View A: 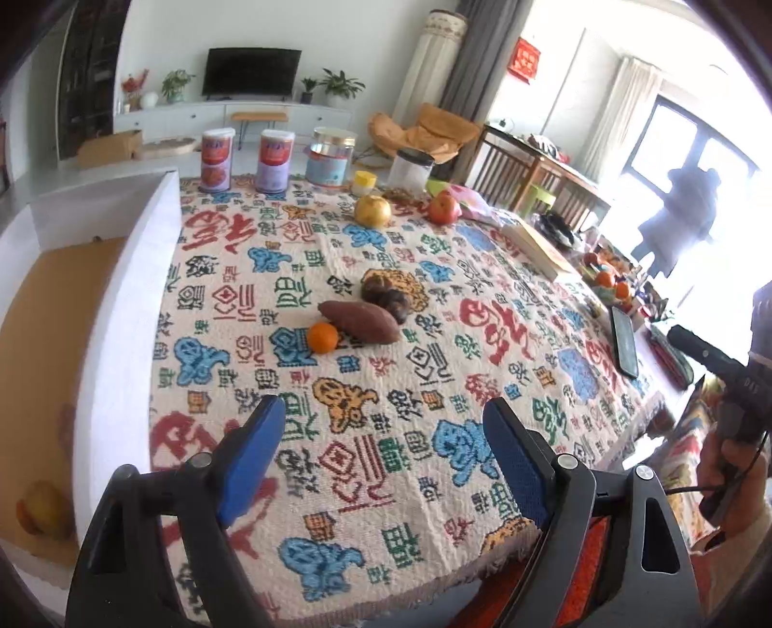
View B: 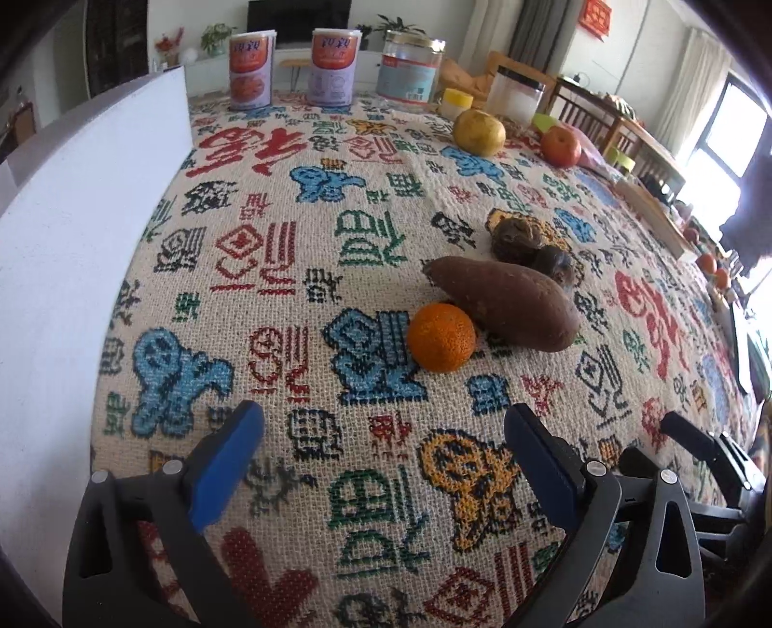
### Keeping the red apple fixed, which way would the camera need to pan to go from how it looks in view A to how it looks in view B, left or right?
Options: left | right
left

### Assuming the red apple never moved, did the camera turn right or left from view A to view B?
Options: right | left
left

